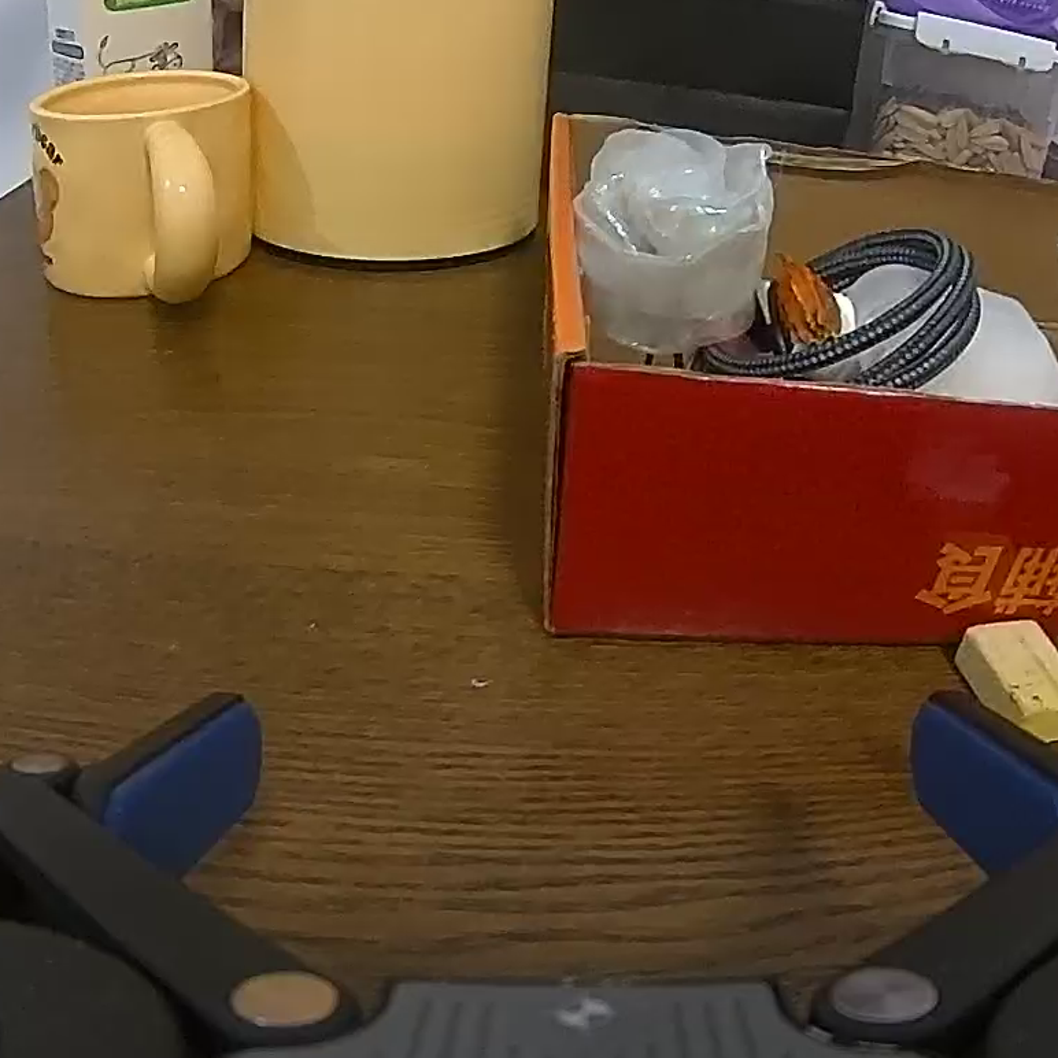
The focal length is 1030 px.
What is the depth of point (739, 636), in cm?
23.4
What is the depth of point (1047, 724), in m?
0.21
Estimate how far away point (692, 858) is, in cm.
18.3
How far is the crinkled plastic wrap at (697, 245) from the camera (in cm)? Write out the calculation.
Physical size ~ 5.0 cm
Endpoints: (579, 226), (764, 256)
Size in pixels = sqrt((764 - 579)**2 + (256 - 226)**2) = 187 px
Distance = focal length * physical size / size in pixels = 1030 * 5.0 / 187 = 27.5 cm
